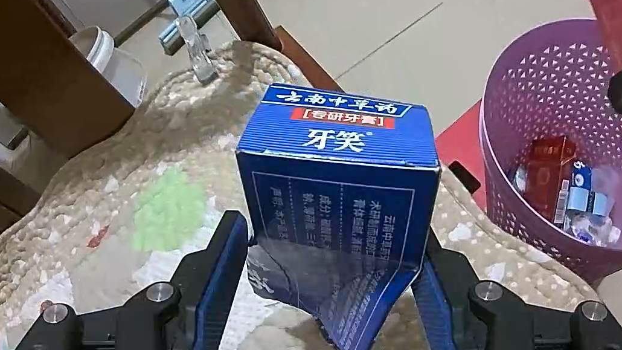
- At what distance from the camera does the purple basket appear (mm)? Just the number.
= 326
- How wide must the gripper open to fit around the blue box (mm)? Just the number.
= 45
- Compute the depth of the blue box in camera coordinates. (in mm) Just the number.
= 79
